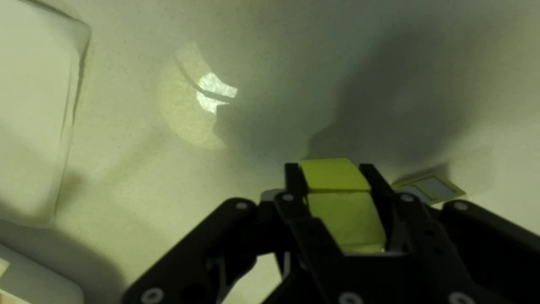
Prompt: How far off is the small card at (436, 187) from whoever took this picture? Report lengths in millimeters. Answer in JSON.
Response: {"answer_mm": 177}

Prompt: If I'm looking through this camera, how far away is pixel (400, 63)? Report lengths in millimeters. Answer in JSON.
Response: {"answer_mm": 164}

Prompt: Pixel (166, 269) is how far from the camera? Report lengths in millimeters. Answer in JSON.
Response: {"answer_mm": 86}

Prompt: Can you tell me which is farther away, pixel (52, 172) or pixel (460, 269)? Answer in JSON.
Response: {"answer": "pixel (52, 172)"}

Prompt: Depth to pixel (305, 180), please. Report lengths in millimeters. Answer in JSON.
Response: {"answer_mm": 152}

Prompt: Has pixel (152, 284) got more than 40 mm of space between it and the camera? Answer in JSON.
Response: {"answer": true}

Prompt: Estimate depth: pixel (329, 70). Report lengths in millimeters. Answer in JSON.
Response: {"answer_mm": 164}

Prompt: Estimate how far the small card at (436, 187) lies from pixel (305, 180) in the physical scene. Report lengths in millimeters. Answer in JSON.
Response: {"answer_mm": 82}

